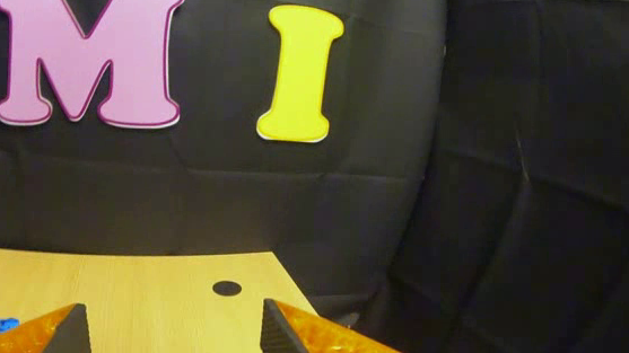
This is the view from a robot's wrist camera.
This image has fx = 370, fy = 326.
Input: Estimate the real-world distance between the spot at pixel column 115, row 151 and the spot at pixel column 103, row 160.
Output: 32 millimetres.
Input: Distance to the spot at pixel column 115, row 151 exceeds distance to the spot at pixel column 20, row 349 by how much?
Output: 510 millimetres.
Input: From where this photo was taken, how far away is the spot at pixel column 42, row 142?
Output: 512 millimetres.
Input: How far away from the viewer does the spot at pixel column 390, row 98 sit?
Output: 798 millimetres.
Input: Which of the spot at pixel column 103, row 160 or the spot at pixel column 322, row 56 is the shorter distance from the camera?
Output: The spot at pixel column 103, row 160.
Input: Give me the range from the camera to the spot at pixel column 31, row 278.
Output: 490 millimetres.
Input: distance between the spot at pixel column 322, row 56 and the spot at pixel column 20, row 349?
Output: 718 millimetres.
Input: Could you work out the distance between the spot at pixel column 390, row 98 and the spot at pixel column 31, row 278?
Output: 857 millimetres.
